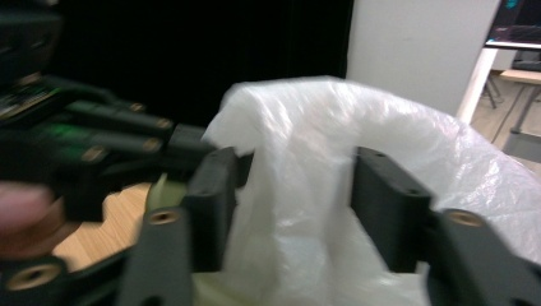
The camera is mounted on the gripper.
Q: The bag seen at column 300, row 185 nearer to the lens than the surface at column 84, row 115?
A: Yes.
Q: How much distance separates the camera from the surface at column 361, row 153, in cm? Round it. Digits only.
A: 10
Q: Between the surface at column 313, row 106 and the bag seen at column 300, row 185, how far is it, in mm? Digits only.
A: 34
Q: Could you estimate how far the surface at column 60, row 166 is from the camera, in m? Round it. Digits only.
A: 0.10
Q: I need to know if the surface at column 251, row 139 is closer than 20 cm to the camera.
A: Yes.
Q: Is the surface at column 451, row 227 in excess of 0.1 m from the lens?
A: No.
